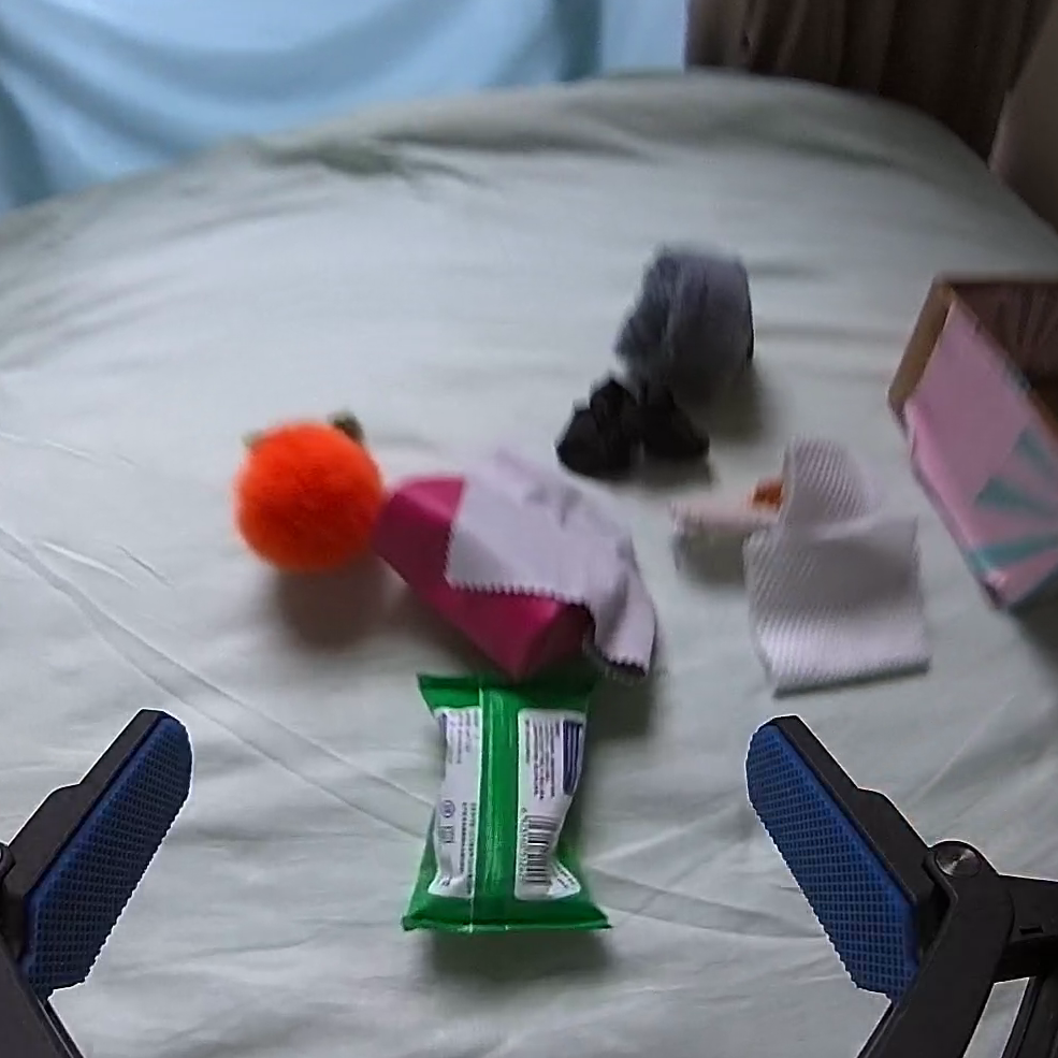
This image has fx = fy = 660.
Question: To crop the green wipes packet at [498, 865] out of this picture while leaving the orange pompom toy in, which edge, right or left, should the crop come from?
A: left B: right
Answer: B

Question: Is the orange pompom toy the wrong answer to 'which is more to the left in this image, the orange pompom toy or the green wipes packet at [498, 865]?'
A: yes B: no
Answer: B

Question: If the image is read out row by row starting from the top, is the green wipes packet at [498, 865] reached before the orange pompom toy?
A: no B: yes
Answer: A

Question: Starting a slow upward pan at the bottom of the picture, which would a viewer see before the other: the green wipes packet at [498, 865] or the orange pompom toy?
A: the orange pompom toy B: the green wipes packet
Answer: B

